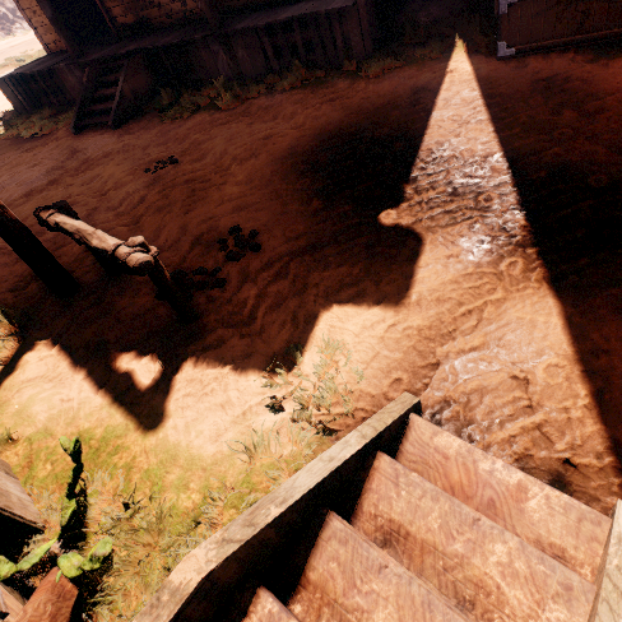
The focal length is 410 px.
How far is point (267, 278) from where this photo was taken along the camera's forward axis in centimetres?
385

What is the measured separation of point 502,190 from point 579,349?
195 cm

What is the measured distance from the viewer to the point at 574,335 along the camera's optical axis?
2.56m

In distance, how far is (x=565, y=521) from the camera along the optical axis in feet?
5.93

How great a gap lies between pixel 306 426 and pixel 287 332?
2.85 feet

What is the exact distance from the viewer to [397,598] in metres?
1.57

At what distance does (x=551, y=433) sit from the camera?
2212 mm

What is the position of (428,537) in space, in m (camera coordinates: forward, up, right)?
(1.81, -0.99, 0.53)

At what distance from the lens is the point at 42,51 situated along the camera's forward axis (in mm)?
21077

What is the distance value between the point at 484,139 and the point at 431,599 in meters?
4.57

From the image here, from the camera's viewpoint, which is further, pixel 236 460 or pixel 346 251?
pixel 346 251

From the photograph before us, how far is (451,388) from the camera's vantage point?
2.58 m

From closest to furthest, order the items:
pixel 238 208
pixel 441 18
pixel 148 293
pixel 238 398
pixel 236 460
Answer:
pixel 236 460 < pixel 238 398 < pixel 148 293 < pixel 238 208 < pixel 441 18

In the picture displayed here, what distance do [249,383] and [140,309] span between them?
1.64 m

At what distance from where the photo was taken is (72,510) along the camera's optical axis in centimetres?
248

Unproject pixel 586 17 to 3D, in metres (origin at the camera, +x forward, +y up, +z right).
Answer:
(5.24, 4.20, 3.94)

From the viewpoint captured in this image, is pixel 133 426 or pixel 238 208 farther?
pixel 238 208

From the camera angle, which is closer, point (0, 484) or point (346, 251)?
point (0, 484)

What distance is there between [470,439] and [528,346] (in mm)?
772

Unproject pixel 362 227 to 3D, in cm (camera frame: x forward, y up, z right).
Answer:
(398, 84, 53)

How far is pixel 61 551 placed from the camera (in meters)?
2.46

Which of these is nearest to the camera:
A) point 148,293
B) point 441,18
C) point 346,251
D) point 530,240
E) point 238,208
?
point 530,240

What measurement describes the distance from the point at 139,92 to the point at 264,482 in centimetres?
929
